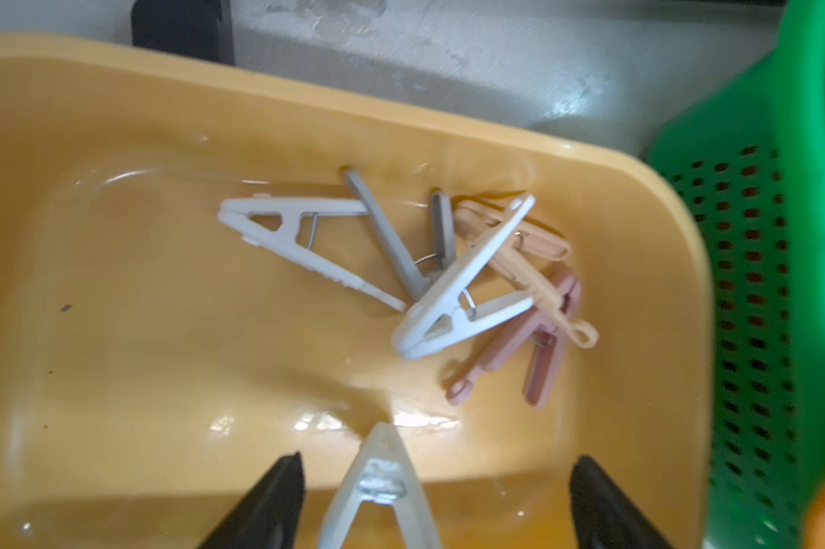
The Euclidean distance from the gripper fingertips to the yellow tray at column 84, row 249 is 13 centimetres.
